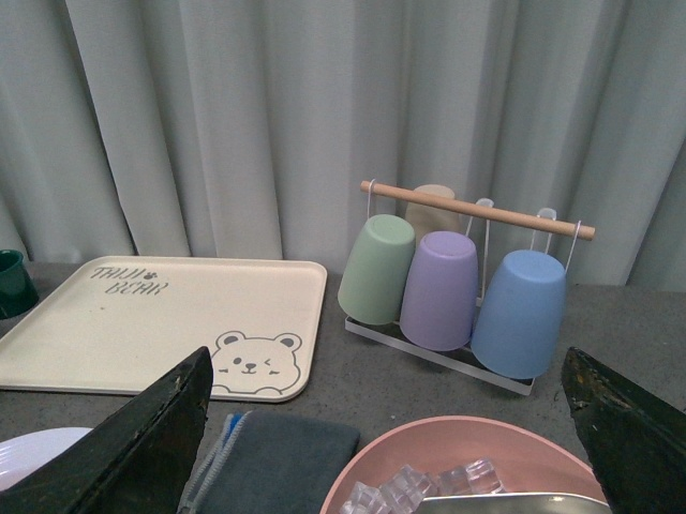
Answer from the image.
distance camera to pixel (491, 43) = 49 centimetres.
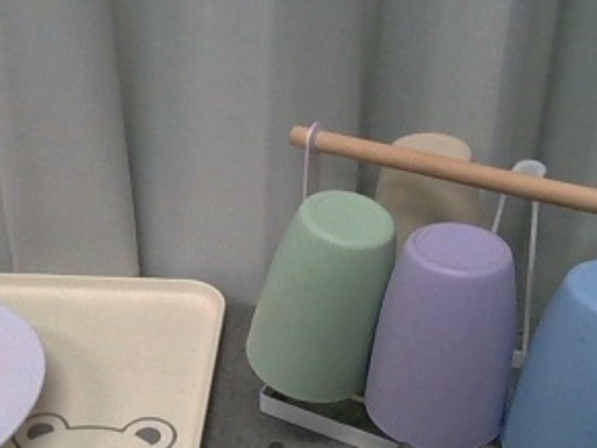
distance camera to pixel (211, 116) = 59 centimetres.
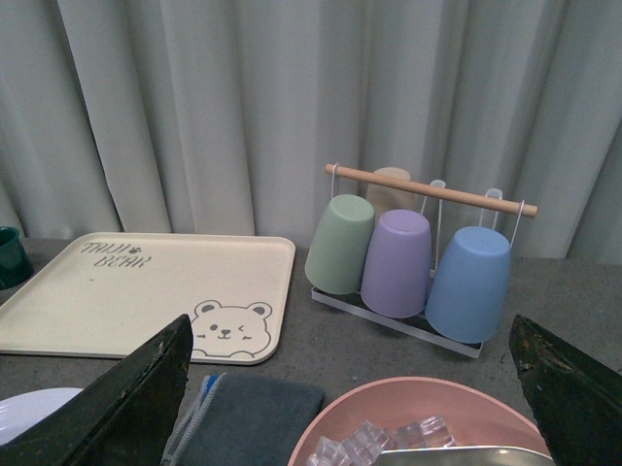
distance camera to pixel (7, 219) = 68 centimetres.
